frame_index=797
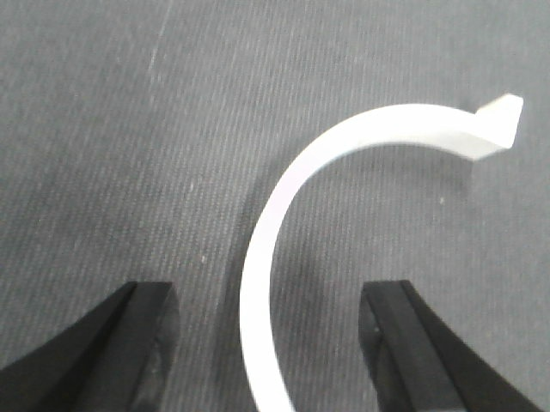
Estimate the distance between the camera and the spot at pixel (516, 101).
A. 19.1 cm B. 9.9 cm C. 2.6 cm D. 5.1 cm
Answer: A.
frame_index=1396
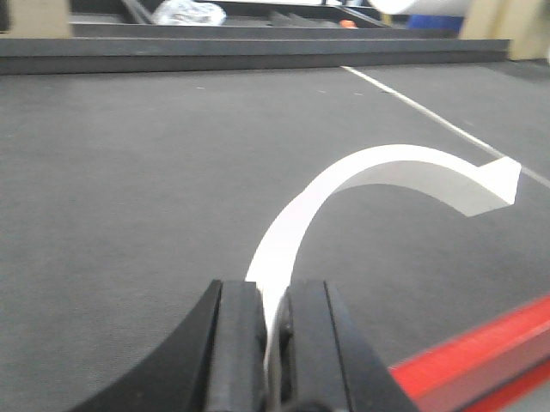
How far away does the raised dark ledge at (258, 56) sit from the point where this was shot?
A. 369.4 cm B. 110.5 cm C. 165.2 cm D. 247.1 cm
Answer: B.
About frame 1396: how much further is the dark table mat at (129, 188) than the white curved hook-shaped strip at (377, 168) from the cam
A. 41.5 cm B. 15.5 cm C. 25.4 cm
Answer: A.
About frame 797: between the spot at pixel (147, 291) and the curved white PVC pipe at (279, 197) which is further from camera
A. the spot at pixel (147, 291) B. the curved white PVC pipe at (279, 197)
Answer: B.
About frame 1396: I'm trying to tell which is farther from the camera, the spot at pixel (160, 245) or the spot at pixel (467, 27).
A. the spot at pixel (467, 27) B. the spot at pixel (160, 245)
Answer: A.
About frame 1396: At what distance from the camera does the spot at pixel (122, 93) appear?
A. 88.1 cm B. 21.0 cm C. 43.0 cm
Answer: A.
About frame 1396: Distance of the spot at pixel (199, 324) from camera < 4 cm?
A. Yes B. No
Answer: B.
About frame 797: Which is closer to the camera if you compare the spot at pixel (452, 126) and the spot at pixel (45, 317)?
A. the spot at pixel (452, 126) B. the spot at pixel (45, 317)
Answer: B.
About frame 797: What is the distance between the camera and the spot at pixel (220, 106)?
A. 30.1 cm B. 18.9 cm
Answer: B.
